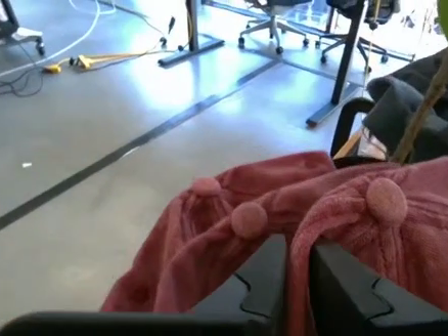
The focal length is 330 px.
Q: Quick check: fingertips to the hat at column 207, row 201, along the approach axis, how far?
(A) 11 centimetres (B) 6 centimetres
A: B
Q: Is the closest approach of the TCP's axis to the hat at column 207, row 201 within 2.5 centimetres?
(A) Yes (B) No
A: B
